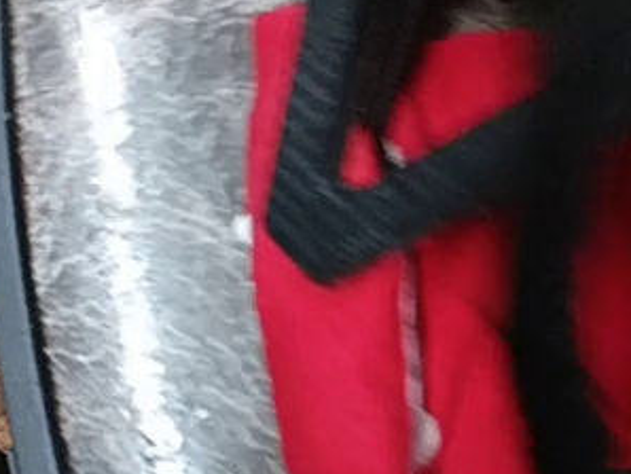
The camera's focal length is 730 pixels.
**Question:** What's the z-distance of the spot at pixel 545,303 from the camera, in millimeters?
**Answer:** 119

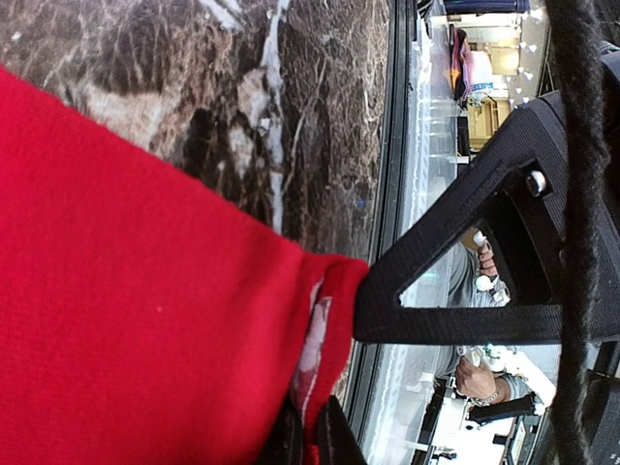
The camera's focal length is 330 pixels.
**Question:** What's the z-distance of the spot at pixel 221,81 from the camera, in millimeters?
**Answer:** 64

